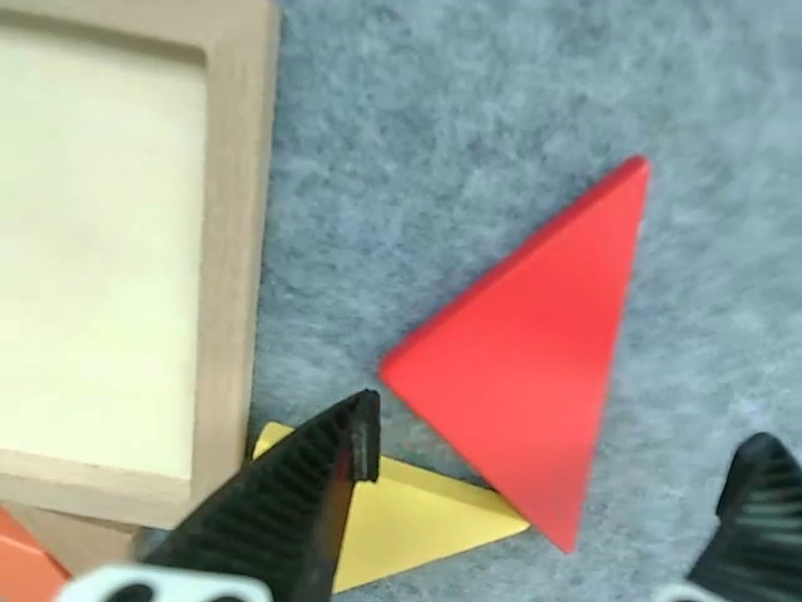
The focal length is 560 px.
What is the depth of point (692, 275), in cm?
12.0
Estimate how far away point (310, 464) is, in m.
0.097
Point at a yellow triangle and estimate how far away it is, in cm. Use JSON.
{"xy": [419, 517], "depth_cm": 13.6}
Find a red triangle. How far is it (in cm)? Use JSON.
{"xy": [505, 370], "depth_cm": 12.0}
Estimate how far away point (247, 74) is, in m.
0.097
